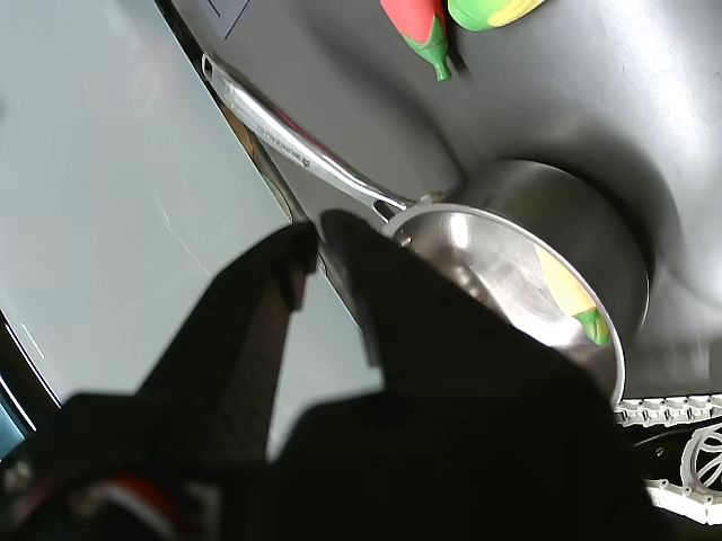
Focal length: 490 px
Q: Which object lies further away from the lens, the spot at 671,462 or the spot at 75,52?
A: The spot at 75,52.
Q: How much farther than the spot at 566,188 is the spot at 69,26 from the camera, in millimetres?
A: 206 millimeters.
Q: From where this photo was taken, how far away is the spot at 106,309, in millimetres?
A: 516 millimeters.
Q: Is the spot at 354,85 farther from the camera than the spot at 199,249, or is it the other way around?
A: The spot at 199,249.
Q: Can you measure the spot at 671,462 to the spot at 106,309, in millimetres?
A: 616 millimeters.
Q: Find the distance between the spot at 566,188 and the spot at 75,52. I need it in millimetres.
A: 601 millimeters.
